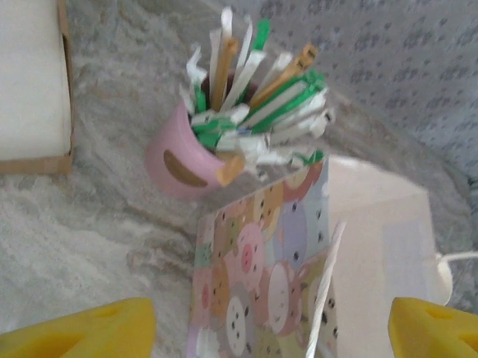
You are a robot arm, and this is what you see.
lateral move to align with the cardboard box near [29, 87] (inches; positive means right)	-10.3
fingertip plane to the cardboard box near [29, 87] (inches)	11.4
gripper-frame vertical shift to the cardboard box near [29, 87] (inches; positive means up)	1.0
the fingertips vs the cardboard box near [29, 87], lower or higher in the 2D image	lower
